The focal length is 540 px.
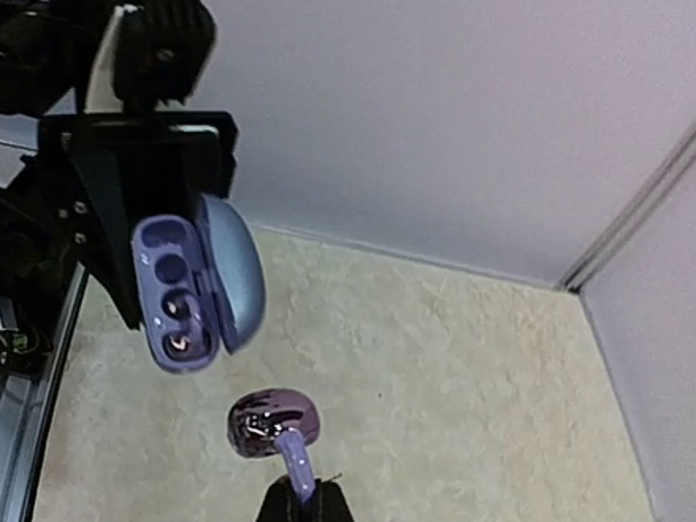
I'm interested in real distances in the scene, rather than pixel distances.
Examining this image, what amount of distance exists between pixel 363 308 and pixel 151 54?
0.479 meters

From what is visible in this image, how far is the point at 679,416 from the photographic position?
0.616m

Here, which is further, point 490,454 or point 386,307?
point 386,307

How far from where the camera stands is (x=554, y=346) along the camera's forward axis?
722 mm

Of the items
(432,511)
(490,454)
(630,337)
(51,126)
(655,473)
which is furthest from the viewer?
(630,337)

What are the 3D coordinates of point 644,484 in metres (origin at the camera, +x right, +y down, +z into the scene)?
(0.400, 0.301, 0.613)

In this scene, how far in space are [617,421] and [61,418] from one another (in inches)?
26.77

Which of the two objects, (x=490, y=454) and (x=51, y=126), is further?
(x=490, y=454)

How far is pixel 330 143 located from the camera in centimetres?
64.4

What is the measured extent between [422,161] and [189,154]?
1.560 ft

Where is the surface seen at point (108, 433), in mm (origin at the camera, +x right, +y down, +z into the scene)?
(-203, 152, 419)

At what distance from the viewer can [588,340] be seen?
763 millimetres

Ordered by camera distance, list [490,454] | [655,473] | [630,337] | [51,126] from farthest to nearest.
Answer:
[630,337]
[655,473]
[490,454]
[51,126]

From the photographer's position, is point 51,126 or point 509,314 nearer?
point 51,126

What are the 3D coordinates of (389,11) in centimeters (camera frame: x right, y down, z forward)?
(4.7, -25.9, 52.5)

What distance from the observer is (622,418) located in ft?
2.240

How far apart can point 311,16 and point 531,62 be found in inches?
10.24

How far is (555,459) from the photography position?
0.591 meters

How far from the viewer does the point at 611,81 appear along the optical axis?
23.65 inches

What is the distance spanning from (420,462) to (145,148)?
1.393 ft

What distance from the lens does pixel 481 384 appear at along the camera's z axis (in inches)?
24.65

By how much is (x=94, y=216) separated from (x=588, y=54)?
0.582 metres

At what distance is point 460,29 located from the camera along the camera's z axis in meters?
0.543
